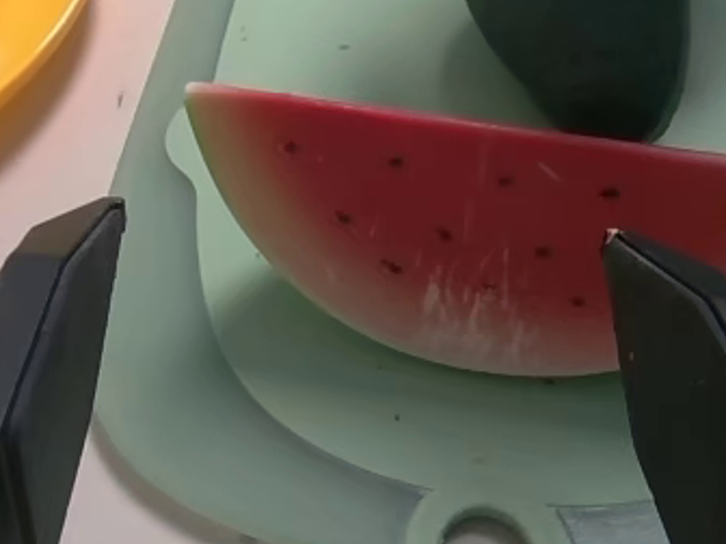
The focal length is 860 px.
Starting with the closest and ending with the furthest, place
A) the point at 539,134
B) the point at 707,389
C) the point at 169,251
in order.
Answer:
the point at 707,389 < the point at 539,134 < the point at 169,251

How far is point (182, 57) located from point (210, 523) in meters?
0.140

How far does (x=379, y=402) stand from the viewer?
183mm

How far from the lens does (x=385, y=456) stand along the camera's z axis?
176 mm

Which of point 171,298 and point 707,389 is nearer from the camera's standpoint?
point 707,389

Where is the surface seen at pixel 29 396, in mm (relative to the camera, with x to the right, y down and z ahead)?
(-32, 12, 82)

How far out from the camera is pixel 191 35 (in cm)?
25.6

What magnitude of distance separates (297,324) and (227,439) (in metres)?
0.030

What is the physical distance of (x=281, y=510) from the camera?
0.567 feet

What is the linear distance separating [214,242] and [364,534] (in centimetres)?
7.9

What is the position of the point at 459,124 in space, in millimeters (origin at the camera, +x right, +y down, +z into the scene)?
(16, -26, 147)

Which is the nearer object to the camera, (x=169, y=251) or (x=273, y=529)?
(x=273, y=529)

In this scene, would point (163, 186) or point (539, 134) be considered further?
point (163, 186)

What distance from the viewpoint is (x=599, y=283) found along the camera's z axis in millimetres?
160

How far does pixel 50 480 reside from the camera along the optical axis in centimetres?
9.1

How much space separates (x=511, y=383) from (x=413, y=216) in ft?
0.151

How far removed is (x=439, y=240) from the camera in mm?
161

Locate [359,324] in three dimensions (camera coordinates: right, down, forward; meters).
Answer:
(-0.001, 0.011, 0.178)

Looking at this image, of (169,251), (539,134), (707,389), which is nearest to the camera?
(707,389)

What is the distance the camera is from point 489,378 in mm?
184

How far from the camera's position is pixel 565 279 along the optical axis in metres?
0.160

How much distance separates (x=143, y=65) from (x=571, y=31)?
0.410ft
